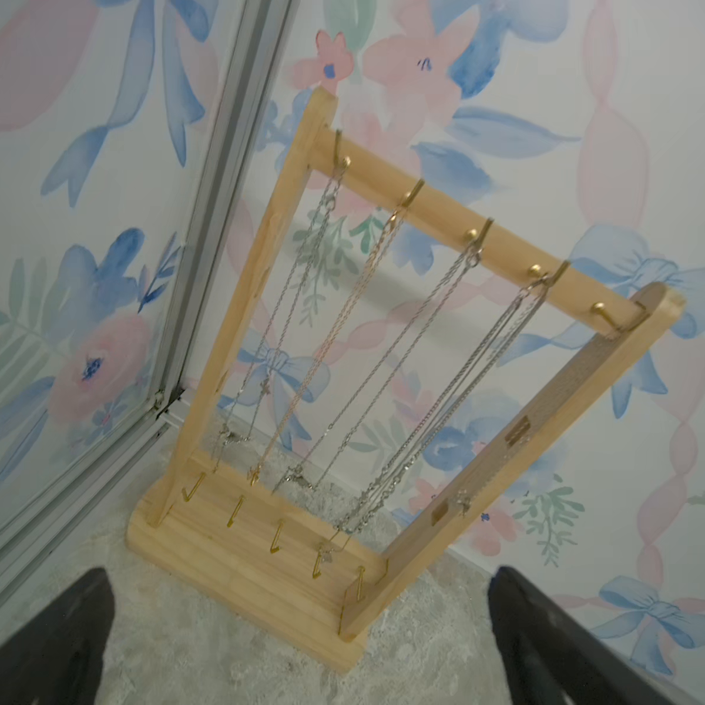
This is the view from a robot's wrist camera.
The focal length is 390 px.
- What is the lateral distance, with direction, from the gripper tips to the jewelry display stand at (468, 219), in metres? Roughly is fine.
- Right 0.09 metres
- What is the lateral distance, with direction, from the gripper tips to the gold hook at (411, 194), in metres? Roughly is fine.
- Right 0.06 metres
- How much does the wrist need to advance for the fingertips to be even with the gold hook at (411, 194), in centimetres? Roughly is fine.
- 18 centimetres
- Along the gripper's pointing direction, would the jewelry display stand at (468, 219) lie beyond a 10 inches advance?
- No
